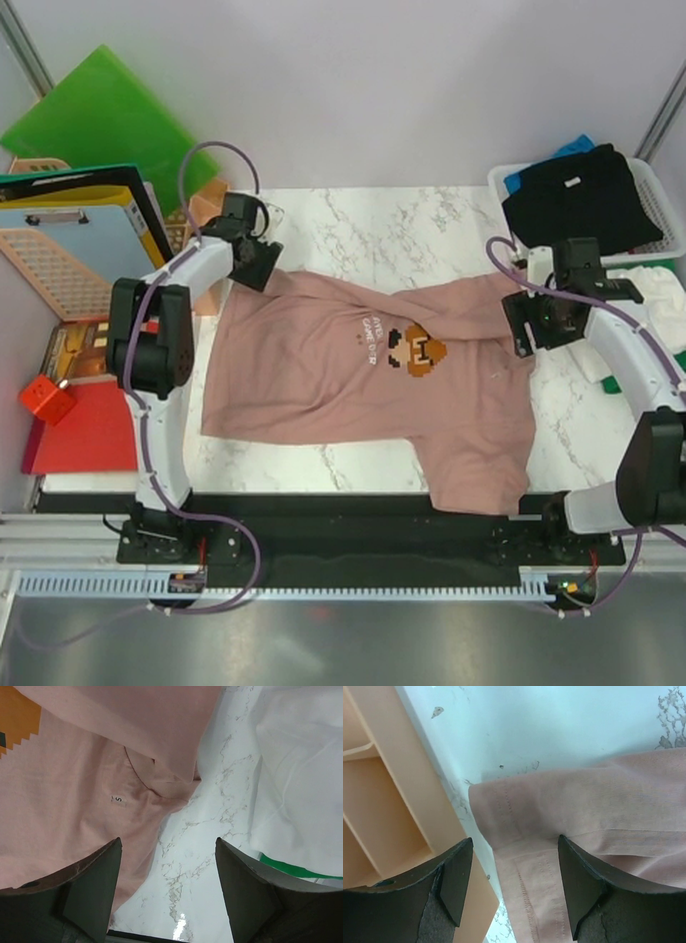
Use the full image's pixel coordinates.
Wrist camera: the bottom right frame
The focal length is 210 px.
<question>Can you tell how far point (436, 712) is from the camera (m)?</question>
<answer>0.16 meters.</answer>
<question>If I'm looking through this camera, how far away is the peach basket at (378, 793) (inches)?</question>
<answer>6 inches.</answer>
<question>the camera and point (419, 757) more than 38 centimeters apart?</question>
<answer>Nope.</answer>
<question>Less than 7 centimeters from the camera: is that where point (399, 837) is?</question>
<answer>Nope.</answer>
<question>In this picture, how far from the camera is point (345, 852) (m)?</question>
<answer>0.15 meters.</answer>
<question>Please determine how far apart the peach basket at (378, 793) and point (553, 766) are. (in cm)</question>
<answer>13 centimeters.</answer>
